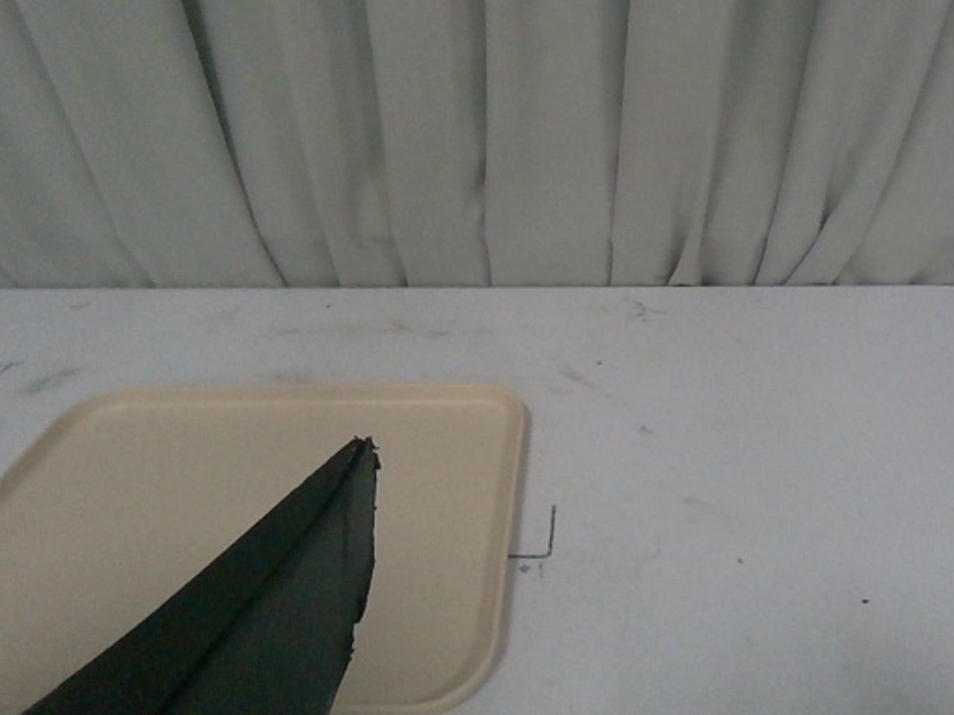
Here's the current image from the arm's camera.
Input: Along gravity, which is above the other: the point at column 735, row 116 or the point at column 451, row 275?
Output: the point at column 735, row 116
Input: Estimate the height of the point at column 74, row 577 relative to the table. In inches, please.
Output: 0.0 inches
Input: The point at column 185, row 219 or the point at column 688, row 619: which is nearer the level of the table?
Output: the point at column 688, row 619
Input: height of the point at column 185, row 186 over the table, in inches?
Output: 4.2 inches
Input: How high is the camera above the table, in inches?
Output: 13.2 inches
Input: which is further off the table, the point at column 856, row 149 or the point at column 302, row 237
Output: the point at column 856, row 149
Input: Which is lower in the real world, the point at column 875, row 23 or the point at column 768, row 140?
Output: the point at column 768, row 140
